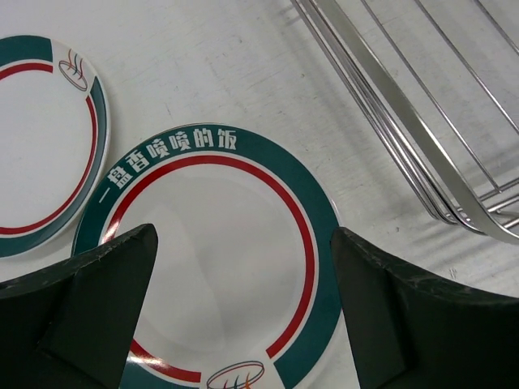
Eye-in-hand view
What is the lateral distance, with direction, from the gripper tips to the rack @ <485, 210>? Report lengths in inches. Right 3.6 inches
